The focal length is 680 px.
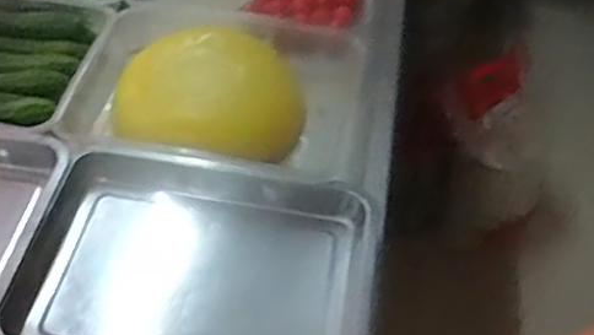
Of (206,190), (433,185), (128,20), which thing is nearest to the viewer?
(206,190)

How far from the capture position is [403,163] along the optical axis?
4.903 ft

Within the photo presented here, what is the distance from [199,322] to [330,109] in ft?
1.121

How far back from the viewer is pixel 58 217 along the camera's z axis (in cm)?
77.3

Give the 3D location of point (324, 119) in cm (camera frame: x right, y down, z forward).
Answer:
(3.4, -6.2, 89.0)

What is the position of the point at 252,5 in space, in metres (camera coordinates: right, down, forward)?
(-0.067, -0.242, 1.018)

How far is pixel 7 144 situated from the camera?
782 millimetres

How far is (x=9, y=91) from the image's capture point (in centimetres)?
84.4

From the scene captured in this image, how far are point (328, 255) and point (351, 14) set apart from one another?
0.411m

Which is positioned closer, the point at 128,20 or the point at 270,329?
the point at 270,329

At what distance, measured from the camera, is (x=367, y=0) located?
1.004m

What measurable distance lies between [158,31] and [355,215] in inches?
16.84

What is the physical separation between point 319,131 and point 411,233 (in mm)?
760

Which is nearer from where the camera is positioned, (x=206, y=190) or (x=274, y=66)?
(x=206, y=190)

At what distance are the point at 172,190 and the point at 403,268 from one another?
3.040ft

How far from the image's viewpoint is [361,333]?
68.0 centimetres

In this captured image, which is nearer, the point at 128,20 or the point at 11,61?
the point at 11,61

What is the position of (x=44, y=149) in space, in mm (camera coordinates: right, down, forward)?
(-294, -21, 771)

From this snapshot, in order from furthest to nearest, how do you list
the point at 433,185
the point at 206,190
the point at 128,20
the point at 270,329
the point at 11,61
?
1. the point at 433,185
2. the point at 128,20
3. the point at 11,61
4. the point at 206,190
5. the point at 270,329

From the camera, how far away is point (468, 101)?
1.668 m

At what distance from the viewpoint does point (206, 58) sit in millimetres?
846

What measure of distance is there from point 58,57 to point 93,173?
0.212 metres

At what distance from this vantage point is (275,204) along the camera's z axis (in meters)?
0.780
